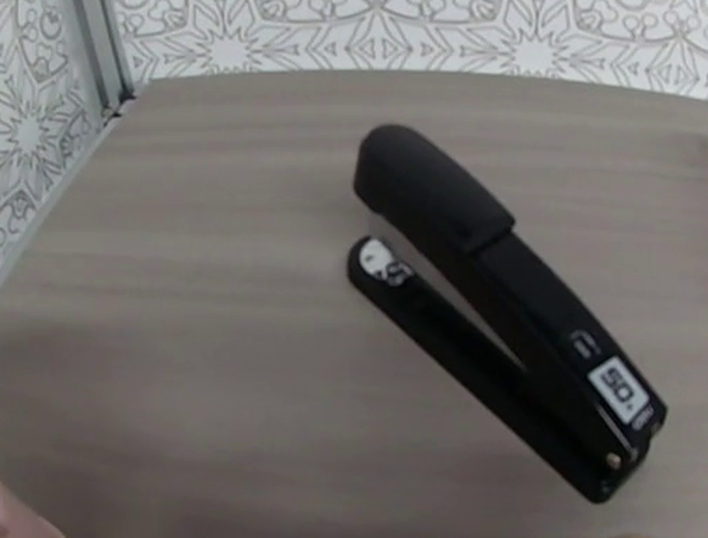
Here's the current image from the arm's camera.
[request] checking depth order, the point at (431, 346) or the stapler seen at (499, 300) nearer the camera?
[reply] The stapler seen at (499, 300) is nearer the lens.
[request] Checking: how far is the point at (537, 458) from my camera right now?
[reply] Approximately 18.9 cm.
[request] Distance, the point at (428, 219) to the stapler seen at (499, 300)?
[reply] Approximately 3.6 cm.
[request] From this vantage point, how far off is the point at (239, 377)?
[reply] It's 22.2 cm away.
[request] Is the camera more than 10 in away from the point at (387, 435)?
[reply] no
